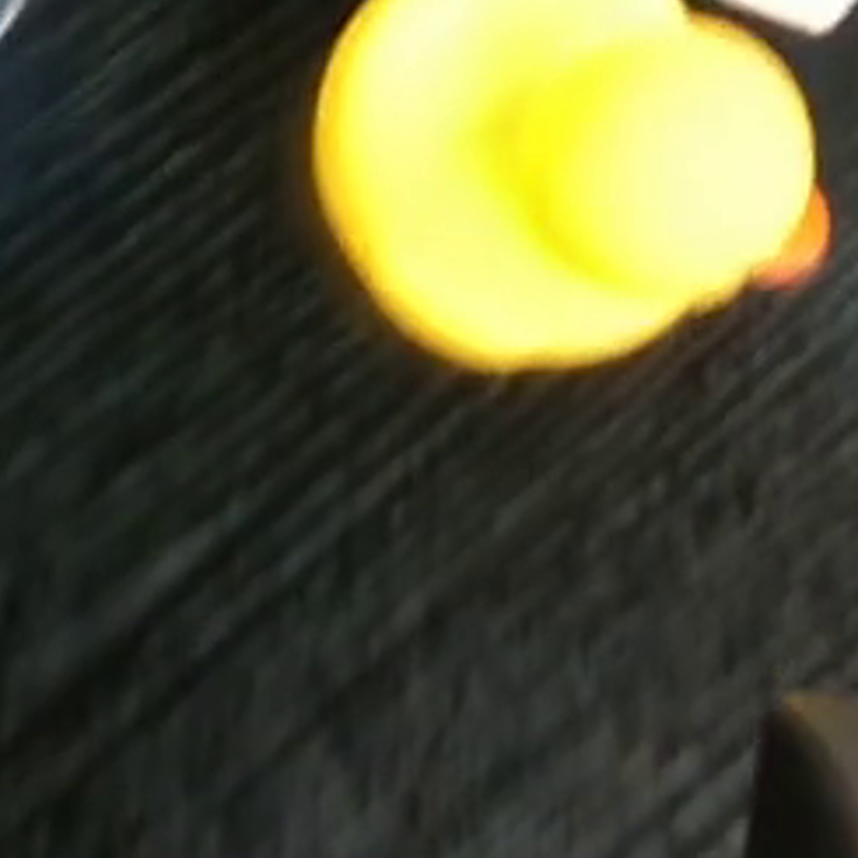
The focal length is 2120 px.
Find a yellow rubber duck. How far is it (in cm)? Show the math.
Position in the image: (565, 159)
Opposite edges: (338, 235), (770, 53)
Size in pixels = sqrt((770 - 338)^2 + (235 - 53)^2) = 469 px
Physical size: about 5.0 cm
Distance = focal length * physical size / size in pixels = 2120 * 5.0 / 469 = 22.6 cm
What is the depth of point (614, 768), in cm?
24.5
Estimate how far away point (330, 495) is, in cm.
24.9
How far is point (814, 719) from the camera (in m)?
0.108
